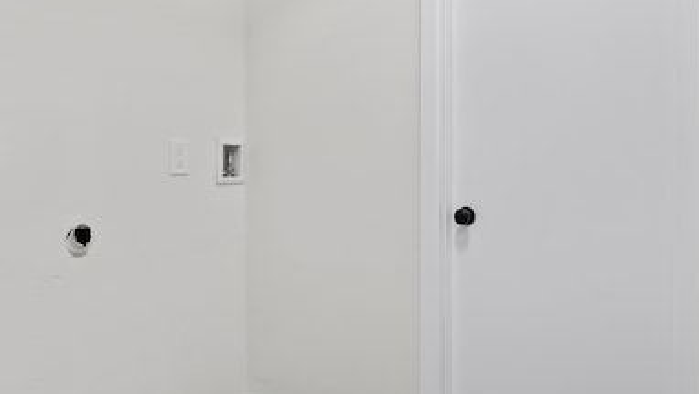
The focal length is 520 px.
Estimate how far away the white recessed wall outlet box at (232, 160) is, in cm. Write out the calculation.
Opposite edges: (231, 137), (230, 184)
Physical span ≈ 19.6 cm
Span in pixels = √((231 − 230)² + (184 − 137)²) = 47 px
Depth = focal length × physical span / span in pixels = 520 × 19.6 / 47 = 216.9 cm
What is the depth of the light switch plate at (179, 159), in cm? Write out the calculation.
Opposite edges: (179, 138), (179, 176)
Physical span ≈ 13.9 cm
Span in pixels = 176 − 138 = 38 px
Depth = focal length × physical span / span in pixels = 520 × 13.9 / 38 = 190.2 cm
